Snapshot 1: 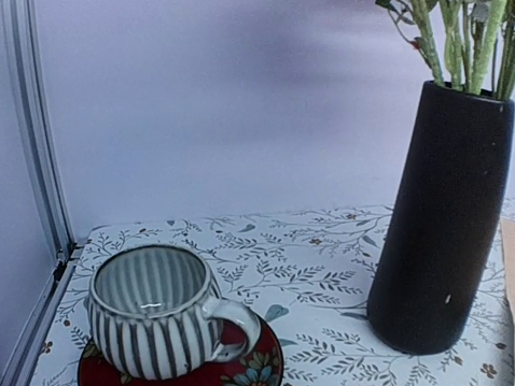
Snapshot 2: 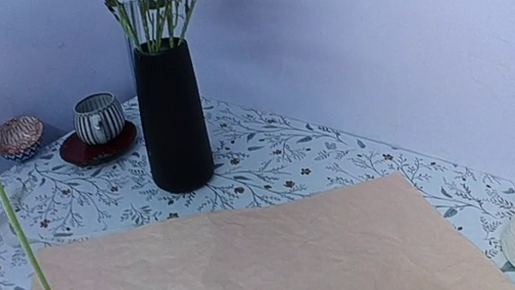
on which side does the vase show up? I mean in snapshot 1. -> right
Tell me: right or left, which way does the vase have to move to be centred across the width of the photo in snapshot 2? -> right
